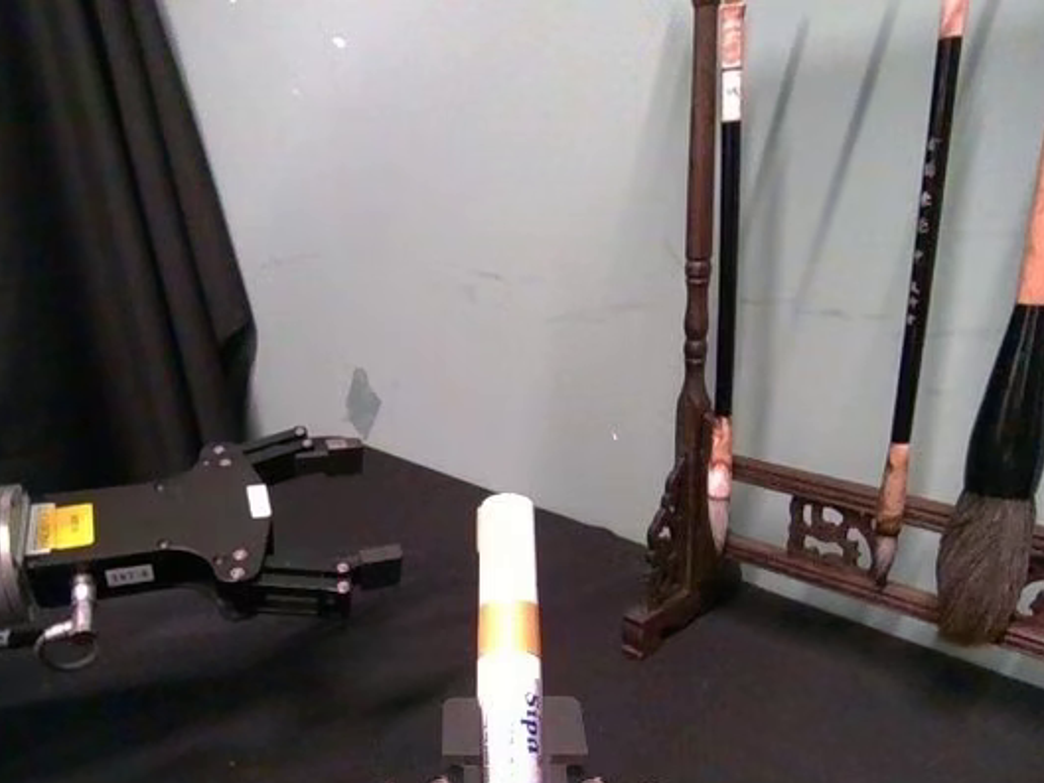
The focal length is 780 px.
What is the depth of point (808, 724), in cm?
36.8
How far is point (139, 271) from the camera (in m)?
0.845
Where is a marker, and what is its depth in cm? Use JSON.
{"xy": [508, 669], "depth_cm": 16.0}
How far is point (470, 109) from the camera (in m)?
0.562
